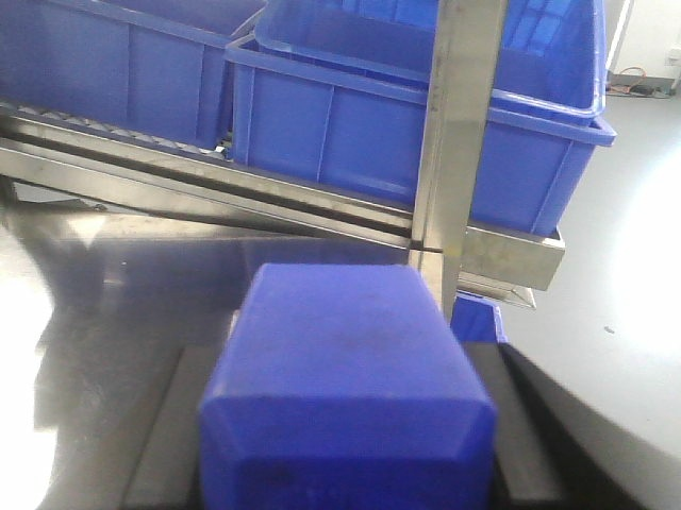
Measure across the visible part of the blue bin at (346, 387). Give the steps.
Real size ≈ 3.9 cm
Endpoints: (208, 387), (482, 387)
Size in pixels = 482 − 208 = 274 px
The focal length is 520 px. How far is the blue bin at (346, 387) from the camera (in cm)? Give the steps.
Depth = focal length × real size ÷ size in pixels = 520 × 3.9 ÷ 274 = 7.4 cm
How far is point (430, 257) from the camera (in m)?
0.619
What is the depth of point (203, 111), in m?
0.741
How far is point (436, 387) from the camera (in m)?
0.075
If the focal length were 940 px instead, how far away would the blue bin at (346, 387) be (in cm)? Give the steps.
Depth = focal length × real size ÷ size in pixels = 940 × 3.9 ÷ 274 = 13.4 cm
